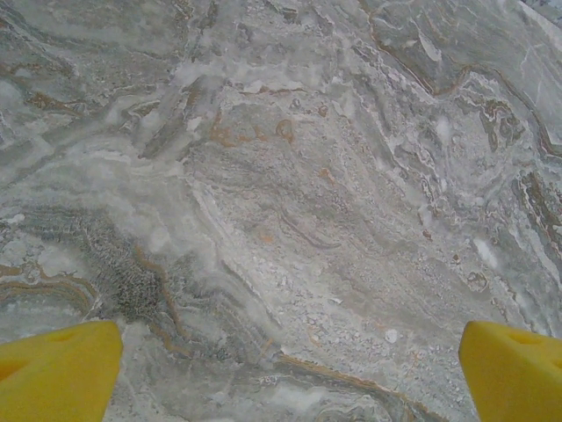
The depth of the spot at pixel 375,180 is 0.260 m.
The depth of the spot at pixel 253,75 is 0.234 m.
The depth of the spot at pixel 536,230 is 0.316 m.
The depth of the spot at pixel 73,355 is 0.073 m.
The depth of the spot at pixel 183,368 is 0.204 m.
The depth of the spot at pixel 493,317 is 0.289 m.
